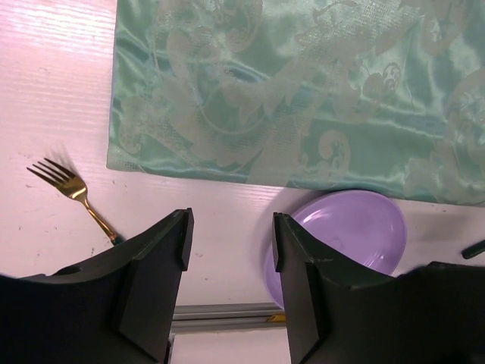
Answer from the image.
Question: what depth is the fork at
Use a full sentence.
Answer: The depth of the fork is 0.279 metres.

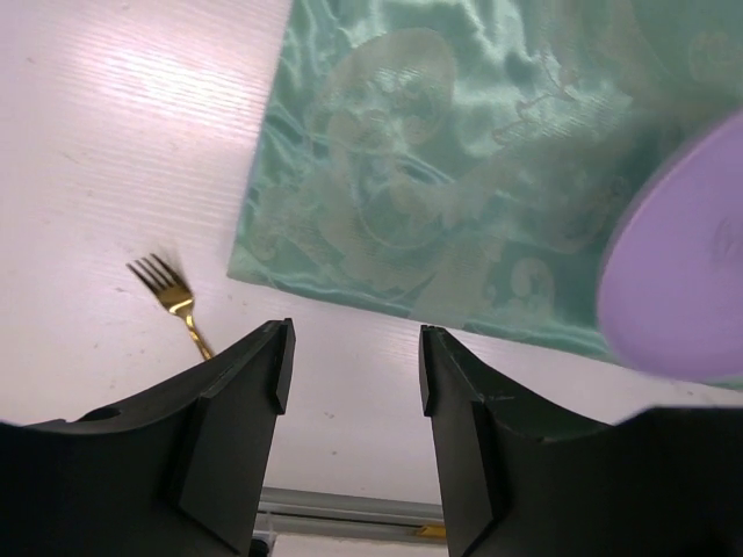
Question: what depth is the fork at
Use a full sentence.
Answer: The depth of the fork is 0.326 metres.

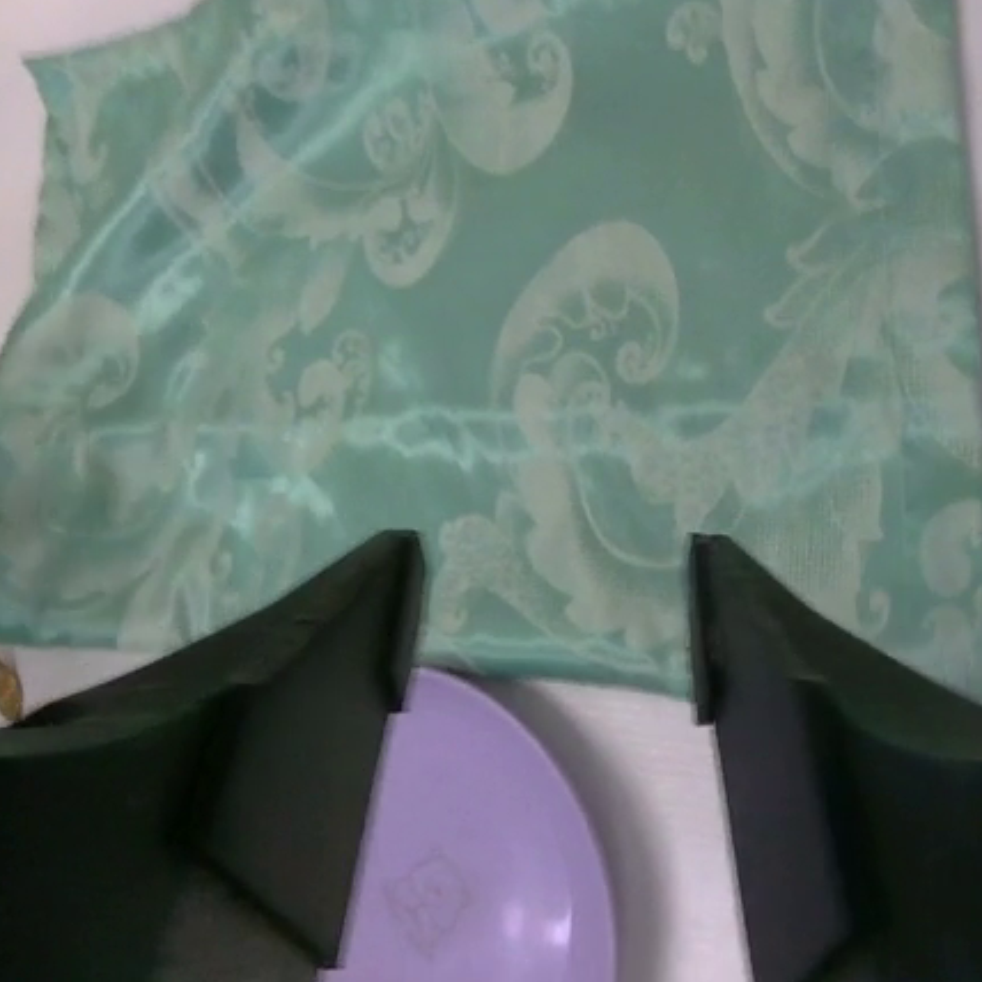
Question: what depth is the plate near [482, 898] at
Use a full sentence.
Answer: The depth of the plate is 0.371 metres.

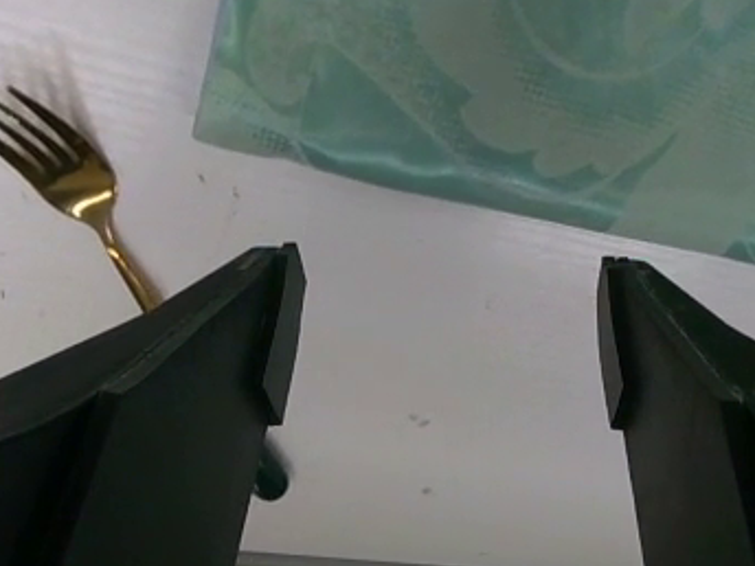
Question: what depth is the fork near [66, 170] at
Use a full sentence.
Answer: The depth of the fork near [66, 170] is 0.262 metres.

